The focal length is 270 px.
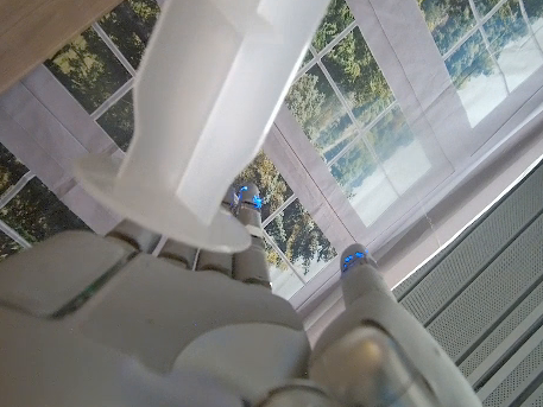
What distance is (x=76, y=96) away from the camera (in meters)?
0.495

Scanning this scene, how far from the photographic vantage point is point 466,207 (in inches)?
30.15

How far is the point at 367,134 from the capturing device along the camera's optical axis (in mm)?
674

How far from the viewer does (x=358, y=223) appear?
0.714m

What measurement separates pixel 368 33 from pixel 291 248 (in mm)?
499

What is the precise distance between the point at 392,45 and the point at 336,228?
42.3cm

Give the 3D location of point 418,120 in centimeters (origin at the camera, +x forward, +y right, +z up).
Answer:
(70.2, 37.3, 19.5)

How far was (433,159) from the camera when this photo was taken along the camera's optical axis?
73.3 cm

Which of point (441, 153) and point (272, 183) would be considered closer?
point (272, 183)

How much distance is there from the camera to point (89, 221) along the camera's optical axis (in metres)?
0.537

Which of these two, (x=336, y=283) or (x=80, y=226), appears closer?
(x=80, y=226)

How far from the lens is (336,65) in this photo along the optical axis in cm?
62.4

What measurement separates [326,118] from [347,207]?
8.43 inches

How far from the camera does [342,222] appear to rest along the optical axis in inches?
27.64

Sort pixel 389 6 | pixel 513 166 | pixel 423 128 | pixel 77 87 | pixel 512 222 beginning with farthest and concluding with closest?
1. pixel 512 222
2. pixel 513 166
3. pixel 423 128
4. pixel 389 6
5. pixel 77 87

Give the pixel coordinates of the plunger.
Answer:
[219, 94]

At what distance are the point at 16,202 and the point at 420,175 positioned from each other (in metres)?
0.927

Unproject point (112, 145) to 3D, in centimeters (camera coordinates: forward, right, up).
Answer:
(52.5, -32.3, 10.8)
